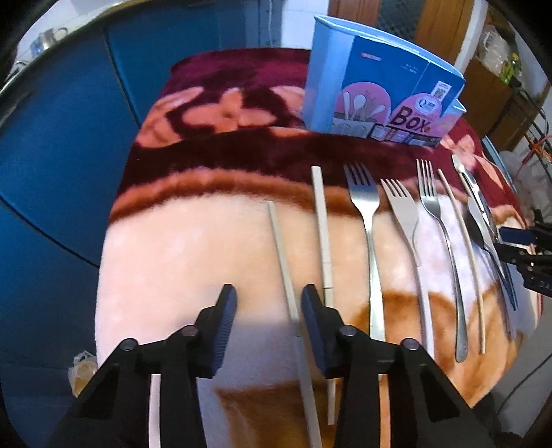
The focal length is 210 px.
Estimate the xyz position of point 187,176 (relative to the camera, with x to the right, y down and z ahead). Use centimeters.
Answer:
(-6.8, -4.8, 15.8)

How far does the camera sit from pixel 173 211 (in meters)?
0.14

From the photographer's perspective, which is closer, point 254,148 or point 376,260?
point 376,260

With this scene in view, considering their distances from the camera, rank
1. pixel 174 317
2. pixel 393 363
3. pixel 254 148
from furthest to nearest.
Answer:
pixel 254 148
pixel 174 317
pixel 393 363

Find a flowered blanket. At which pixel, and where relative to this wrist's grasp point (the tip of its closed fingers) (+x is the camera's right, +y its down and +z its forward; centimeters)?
(193, 241), offset (-5.1, -3.1, 0.5)

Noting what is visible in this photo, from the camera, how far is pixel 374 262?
0.430ft

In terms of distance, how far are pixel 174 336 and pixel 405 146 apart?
0.26 meters

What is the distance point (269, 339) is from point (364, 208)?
0.359ft

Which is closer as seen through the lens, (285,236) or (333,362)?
(333,362)

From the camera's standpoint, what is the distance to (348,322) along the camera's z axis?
0.12 meters

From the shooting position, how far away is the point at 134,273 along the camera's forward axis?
12.5 centimetres

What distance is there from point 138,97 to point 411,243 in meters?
0.65

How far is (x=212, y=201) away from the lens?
14.7cm

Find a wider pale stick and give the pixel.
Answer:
(322,220)

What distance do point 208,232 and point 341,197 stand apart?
97 millimetres

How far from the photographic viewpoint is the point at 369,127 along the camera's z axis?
173mm

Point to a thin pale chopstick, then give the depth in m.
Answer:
(281, 255), 0.132 m

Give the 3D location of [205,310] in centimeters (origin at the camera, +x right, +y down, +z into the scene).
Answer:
(-3.1, 3.5, 9.3)

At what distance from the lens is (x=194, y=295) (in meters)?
0.12

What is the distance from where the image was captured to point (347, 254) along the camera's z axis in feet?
0.44
